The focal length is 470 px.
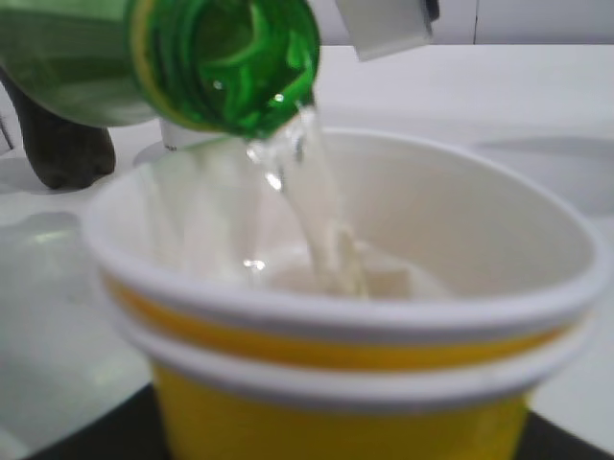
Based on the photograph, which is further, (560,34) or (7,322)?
(560,34)

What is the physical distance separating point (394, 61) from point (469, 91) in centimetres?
13.3

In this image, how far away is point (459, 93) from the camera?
18.79 inches

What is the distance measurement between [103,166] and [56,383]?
204 millimetres

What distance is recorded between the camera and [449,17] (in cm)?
64.7

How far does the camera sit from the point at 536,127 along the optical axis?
1.292 feet

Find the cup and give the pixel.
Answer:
(335, 383)

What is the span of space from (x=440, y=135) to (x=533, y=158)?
0.254ft

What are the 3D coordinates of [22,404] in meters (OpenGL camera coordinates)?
(-0.120, -0.081, -0.201)

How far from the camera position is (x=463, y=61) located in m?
0.559

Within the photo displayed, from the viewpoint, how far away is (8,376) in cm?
21.5

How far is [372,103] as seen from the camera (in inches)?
18.68

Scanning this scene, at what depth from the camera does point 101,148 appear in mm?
368

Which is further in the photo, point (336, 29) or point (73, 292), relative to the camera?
point (336, 29)

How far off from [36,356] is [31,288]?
5.7 cm

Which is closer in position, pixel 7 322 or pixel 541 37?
pixel 7 322

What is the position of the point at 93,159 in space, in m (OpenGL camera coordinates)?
(-0.163, 0.042, -0.362)

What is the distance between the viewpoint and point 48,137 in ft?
1.122
